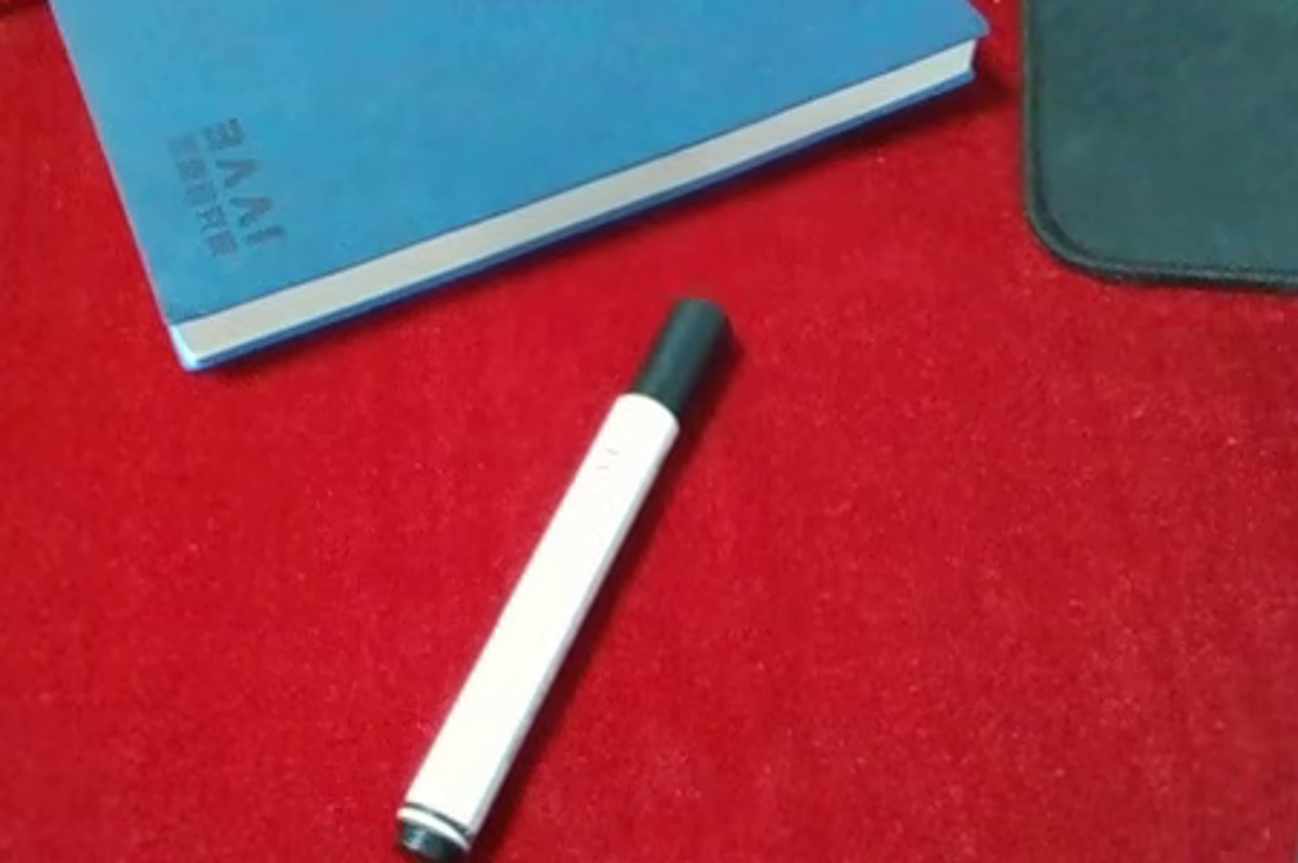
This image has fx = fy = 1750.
Q: Point to a pen, then give the depth in m.
A: (571, 582), 0.390 meters
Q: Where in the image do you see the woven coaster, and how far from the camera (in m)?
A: There isn't a woven coaster in this view.
